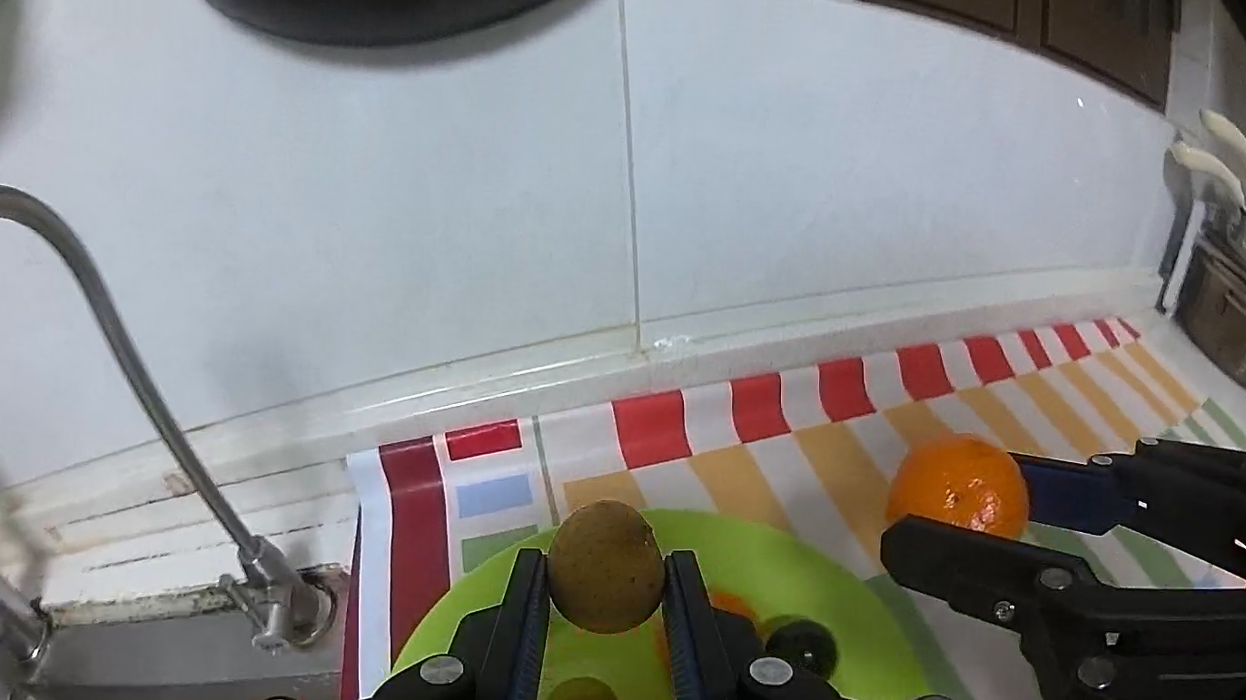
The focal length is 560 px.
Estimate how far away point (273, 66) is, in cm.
17.6
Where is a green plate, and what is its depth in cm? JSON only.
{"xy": [839, 590], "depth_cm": 22.4}
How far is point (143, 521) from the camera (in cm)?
28.3
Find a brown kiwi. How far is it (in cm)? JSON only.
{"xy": [608, 578], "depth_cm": 10.6}
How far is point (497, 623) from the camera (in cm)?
9.3
